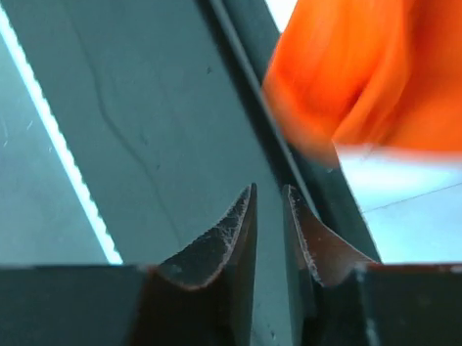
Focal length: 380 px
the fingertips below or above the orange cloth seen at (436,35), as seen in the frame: below
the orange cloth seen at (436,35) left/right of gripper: right
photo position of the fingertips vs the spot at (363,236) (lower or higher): higher
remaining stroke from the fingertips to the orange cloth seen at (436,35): 0.029 m
